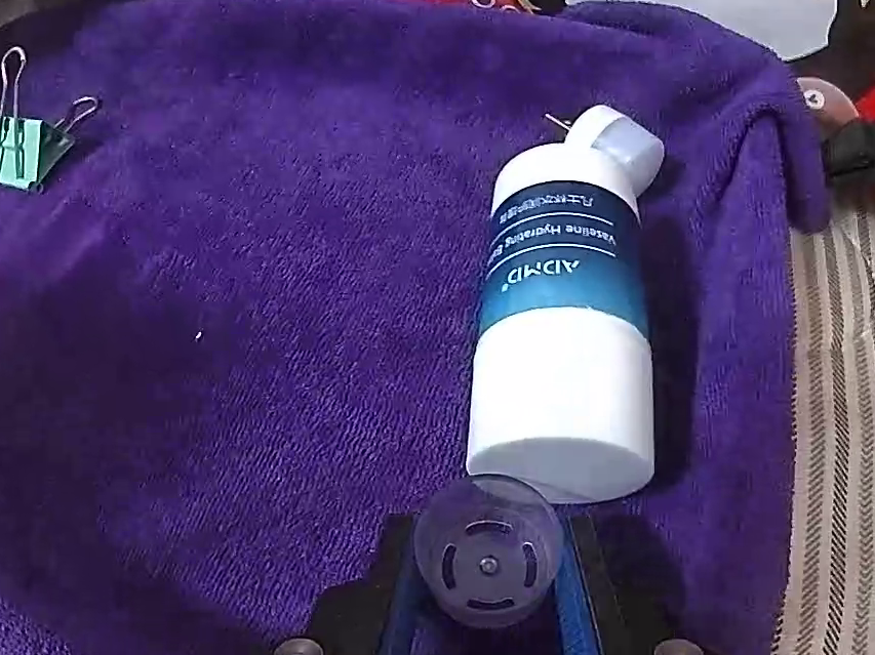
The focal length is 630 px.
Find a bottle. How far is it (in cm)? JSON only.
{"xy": [563, 351], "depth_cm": 11.2}
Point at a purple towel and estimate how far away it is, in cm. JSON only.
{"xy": [153, 406], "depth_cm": 14.2}
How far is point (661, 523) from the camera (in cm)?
12.8
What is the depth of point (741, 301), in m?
0.130
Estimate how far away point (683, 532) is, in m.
0.125
